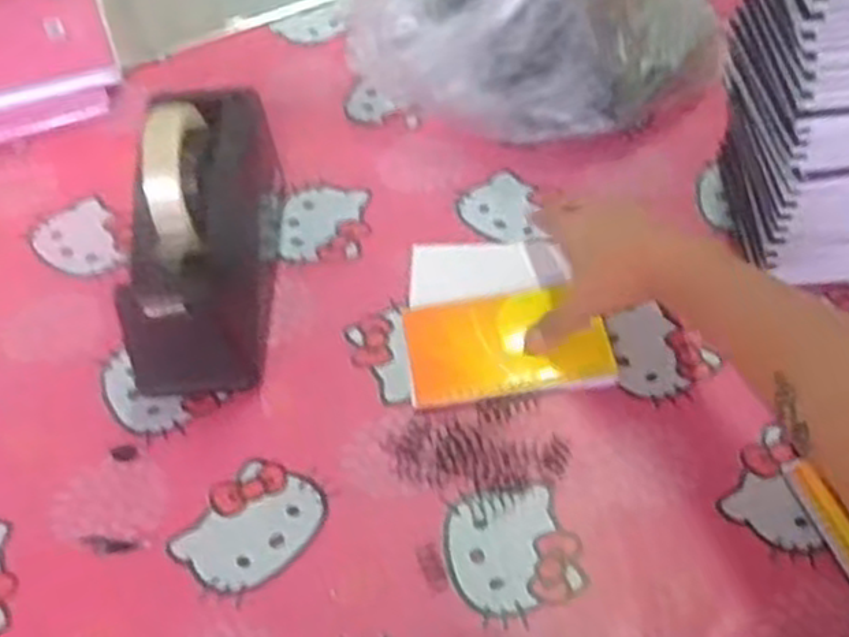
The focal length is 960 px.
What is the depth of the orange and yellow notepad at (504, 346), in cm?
64.5
